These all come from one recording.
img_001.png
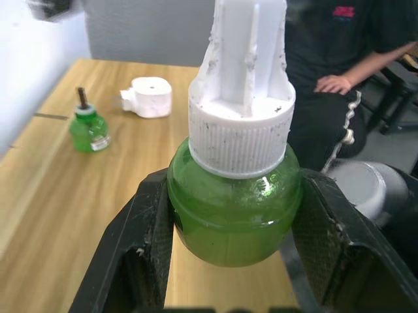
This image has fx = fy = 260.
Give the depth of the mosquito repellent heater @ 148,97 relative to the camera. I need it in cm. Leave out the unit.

38.3

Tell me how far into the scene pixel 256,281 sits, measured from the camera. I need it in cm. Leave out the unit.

23.9

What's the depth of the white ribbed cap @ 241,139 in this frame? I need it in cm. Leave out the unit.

5.7

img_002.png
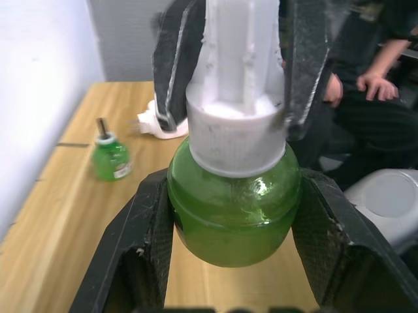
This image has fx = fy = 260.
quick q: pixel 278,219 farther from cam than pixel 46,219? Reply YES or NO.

NO

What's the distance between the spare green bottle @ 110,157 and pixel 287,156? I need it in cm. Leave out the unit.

28.0

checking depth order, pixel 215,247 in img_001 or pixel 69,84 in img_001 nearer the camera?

pixel 215,247 in img_001

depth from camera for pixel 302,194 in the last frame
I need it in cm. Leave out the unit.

7.6

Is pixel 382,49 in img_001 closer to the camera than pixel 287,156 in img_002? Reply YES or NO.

NO

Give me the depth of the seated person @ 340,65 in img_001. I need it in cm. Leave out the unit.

89.4

